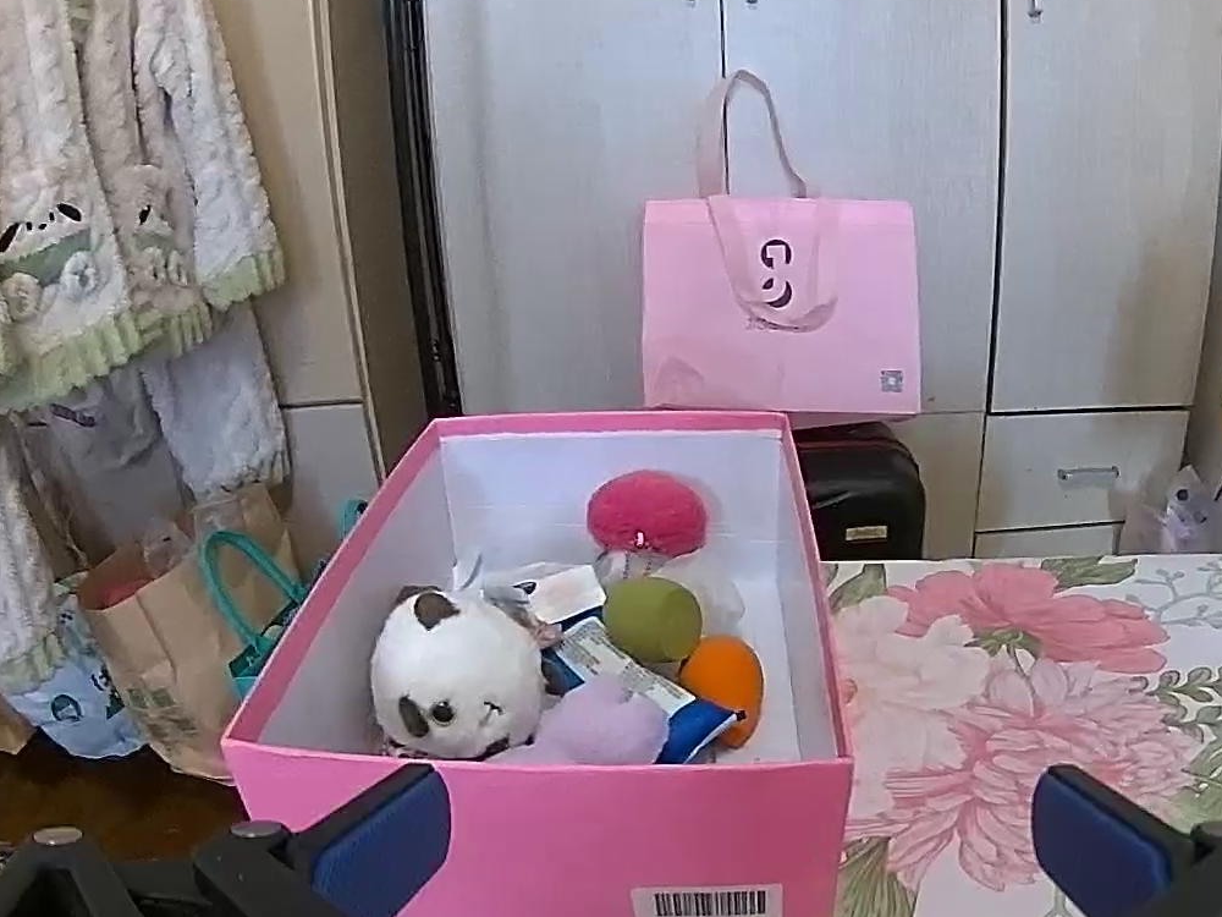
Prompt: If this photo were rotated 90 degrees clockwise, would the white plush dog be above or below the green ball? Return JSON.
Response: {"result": "above"}

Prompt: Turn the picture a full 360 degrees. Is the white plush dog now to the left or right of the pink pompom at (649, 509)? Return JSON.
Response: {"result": "left"}

